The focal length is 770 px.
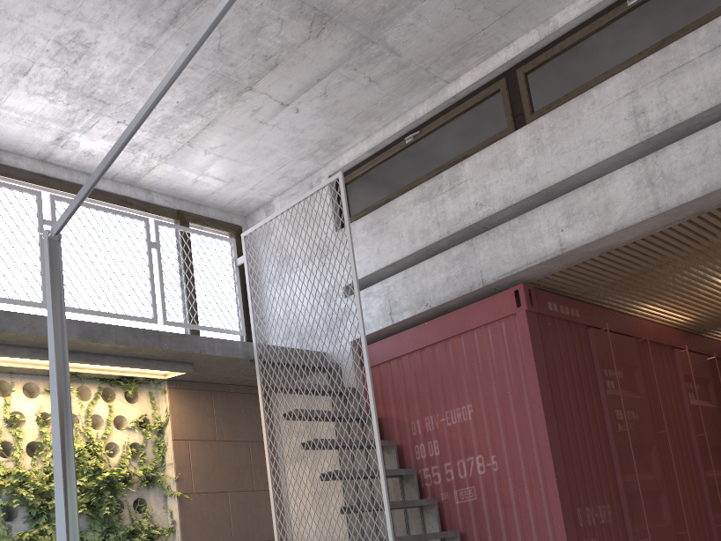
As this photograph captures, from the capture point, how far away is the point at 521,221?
6.30m

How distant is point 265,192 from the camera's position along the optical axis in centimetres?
851

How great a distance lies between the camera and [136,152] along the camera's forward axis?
7479 mm

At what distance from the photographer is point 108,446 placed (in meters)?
6.89

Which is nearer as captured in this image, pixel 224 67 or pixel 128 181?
pixel 224 67

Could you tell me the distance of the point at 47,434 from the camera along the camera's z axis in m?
6.39

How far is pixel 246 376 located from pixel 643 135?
13.5 feet

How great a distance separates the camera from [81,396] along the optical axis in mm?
6959

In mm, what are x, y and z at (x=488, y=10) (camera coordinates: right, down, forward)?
(975, -1941, 6291)

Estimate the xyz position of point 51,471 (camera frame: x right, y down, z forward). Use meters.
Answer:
(-2.57, 1.66, 6.29)

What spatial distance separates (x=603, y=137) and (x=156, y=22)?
3.34 m

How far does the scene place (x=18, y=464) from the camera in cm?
613

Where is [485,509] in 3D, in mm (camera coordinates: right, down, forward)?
(1037, 1964, 6155)

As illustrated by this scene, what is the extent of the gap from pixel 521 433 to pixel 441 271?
1588 millimetres

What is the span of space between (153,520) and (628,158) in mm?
5001

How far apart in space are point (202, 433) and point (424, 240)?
109 inches

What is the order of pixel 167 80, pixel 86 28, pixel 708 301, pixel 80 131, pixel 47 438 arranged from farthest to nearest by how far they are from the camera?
pixel 708 301 > pixel 80 131 > pixel 47 438 > pixel 86 28 > pixel 167 80

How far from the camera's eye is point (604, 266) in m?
6.37

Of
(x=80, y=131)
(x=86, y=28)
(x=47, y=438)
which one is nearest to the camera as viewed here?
(x=86, y=28)

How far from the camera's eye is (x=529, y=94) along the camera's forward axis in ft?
21.6

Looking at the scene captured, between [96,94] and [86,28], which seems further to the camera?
[96,94]

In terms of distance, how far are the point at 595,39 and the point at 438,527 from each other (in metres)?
4.06

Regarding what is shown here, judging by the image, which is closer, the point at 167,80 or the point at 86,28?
the point at 167,80
